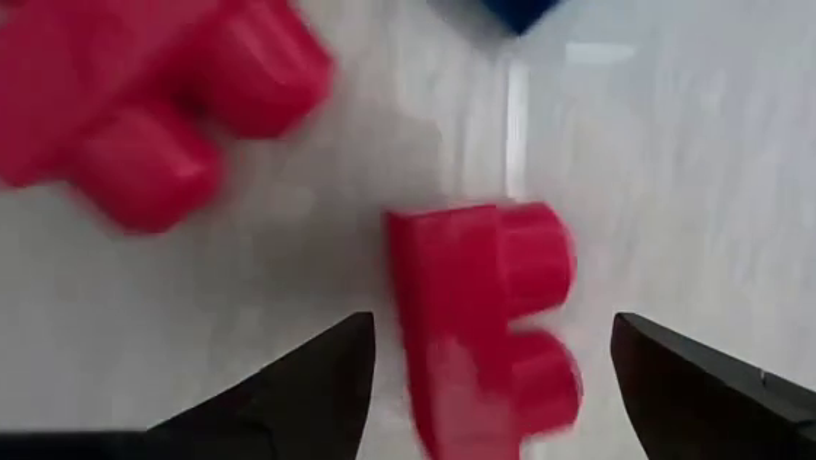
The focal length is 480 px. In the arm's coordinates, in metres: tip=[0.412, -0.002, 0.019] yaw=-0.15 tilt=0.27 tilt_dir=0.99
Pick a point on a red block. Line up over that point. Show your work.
Red block: at (486, 342)
Where the gripper would land: (494, 344)
Offset right in the picture ≈ -0.003 m
Offset up in the picture ≈ 0.003 m
Picture right, in the arm's axes = (cos(yaw), sin(yaw)) = (cos(-0.15), sin(-0.15)) = (0.989, -0.149)
Picture up, in the arm's axes = (-sin(yaw), cos(yaw)) = (0.149, 0.989)
Move = offset right × picture right + offset up × picture up = -0.003 × (0.989, -0.149) + 0.003 × (0.149, 0.989) = (-0.003, 0.003) m
New position = tip + move = (0.412, -0.002) + (-0.003, 0.003) = (0.409, 0.001) m
Length of the move = √((-0.003)² + 0.003²) = 0.004 m
Lined up before moving (within 0.02 m)? 0.004 < 0.02, so yes
